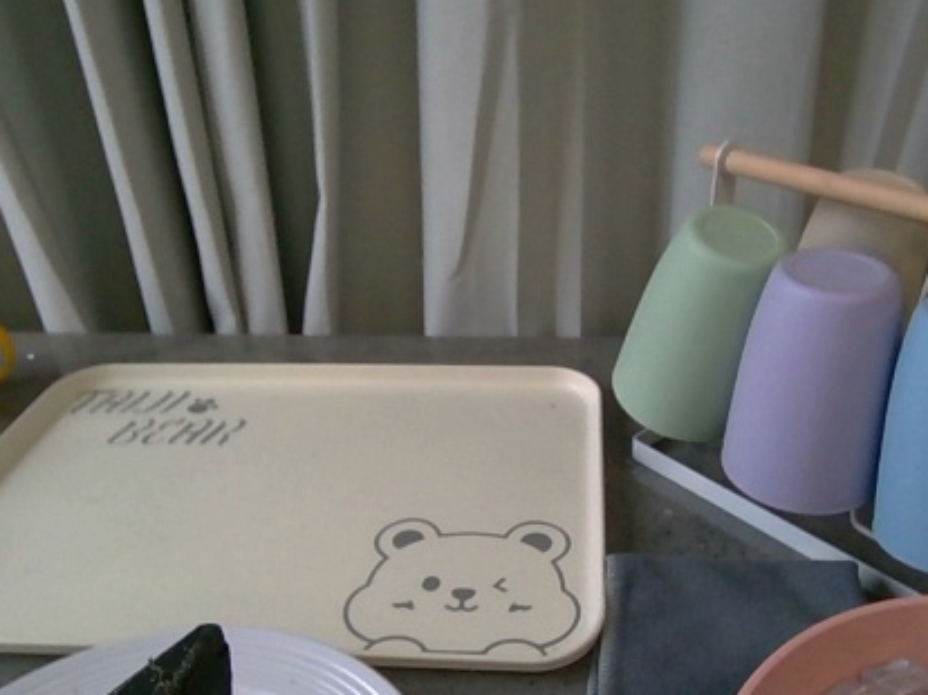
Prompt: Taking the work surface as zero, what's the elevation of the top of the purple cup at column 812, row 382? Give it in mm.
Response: About 161 millimetres

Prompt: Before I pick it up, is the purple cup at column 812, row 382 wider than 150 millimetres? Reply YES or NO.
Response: NO

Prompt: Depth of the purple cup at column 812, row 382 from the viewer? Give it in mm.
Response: About 380 millimetres

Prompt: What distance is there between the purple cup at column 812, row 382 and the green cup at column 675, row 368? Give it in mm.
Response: About 83 millimetres

